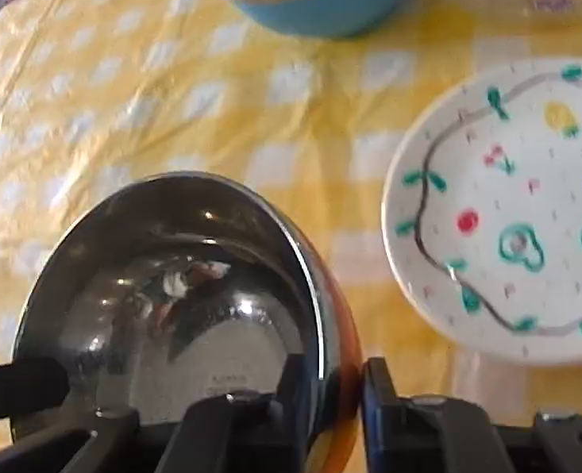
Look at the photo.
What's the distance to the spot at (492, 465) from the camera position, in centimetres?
~7.2 centimetres

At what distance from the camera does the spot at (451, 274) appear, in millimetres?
~246 millimetres

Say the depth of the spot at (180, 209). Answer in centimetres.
~18.0 centimetres

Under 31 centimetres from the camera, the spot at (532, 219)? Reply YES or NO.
YES

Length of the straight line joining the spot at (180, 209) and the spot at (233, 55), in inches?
~9.5 inches

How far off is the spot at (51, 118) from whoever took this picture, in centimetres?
~47.9 centimetres

